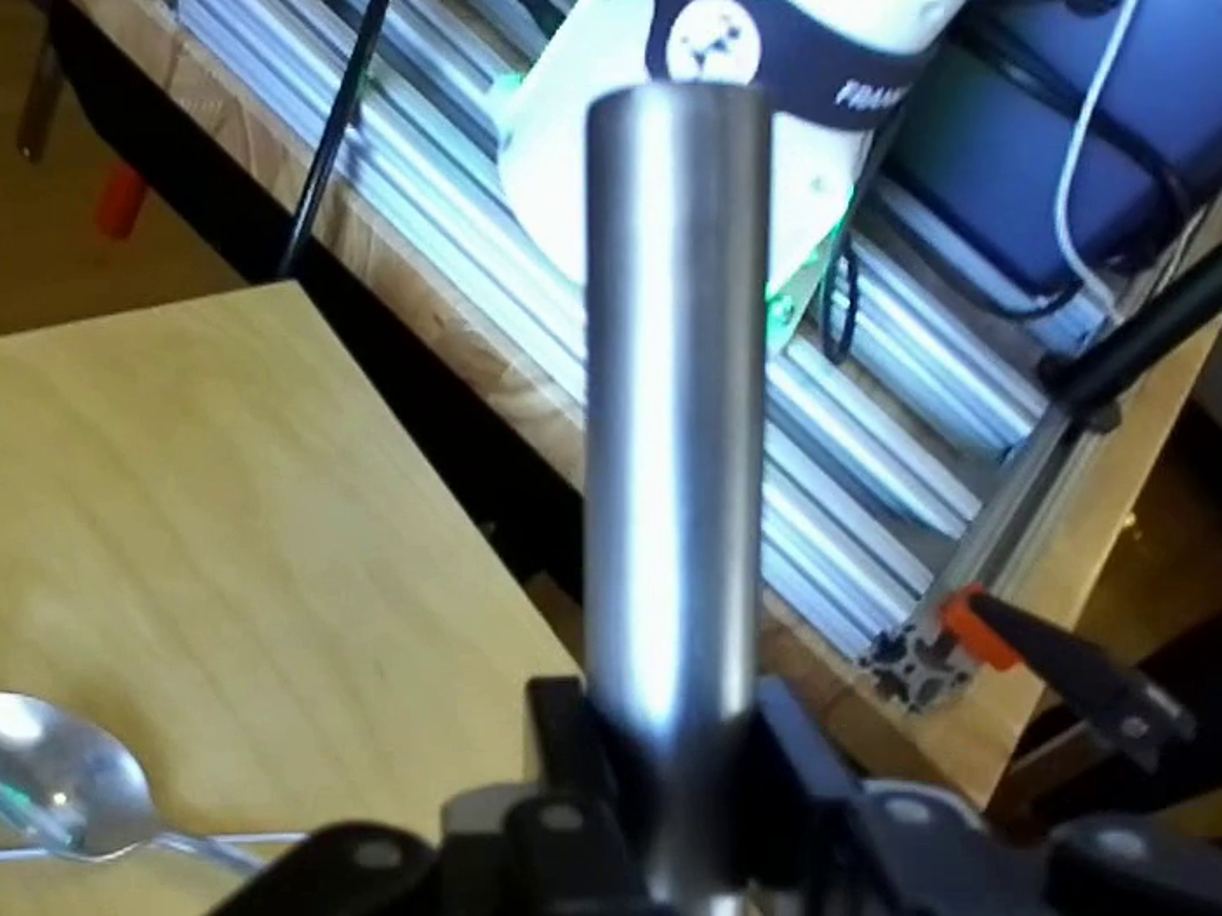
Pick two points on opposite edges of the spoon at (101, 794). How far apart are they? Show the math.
Actual span ≈ 3.7 cm
Edges: (61, 857), (130, 751)
Apparent span = √((130 − 61)² + (857 − 751)²) = 126 px
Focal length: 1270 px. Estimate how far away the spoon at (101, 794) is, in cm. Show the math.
Depth = focal length × actual span / apparent span = 1270 × 3.7 / 126 = 37.3 cm
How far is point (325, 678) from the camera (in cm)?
43.5
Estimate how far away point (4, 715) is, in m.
0.354
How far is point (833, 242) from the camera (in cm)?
59.1
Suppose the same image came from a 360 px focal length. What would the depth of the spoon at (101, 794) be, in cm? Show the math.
Depth = focal length × actual span / apparent span = 360 × 3.7 / 126 = 10.6 cm
